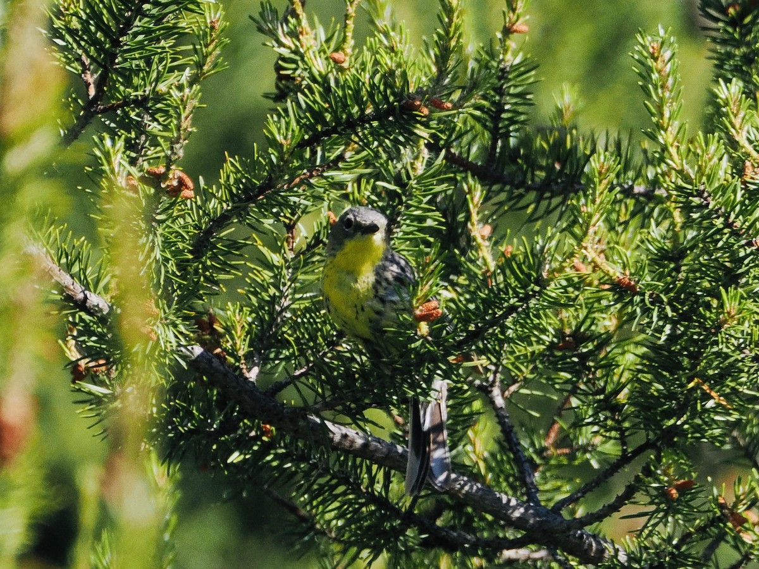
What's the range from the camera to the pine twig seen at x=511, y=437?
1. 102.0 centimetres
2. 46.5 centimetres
2.
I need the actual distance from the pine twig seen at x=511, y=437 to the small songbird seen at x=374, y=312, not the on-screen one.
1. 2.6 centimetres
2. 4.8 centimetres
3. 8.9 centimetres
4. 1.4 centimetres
3.
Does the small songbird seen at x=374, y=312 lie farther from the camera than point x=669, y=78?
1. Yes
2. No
1.
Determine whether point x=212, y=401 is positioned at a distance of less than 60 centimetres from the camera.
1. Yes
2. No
1.
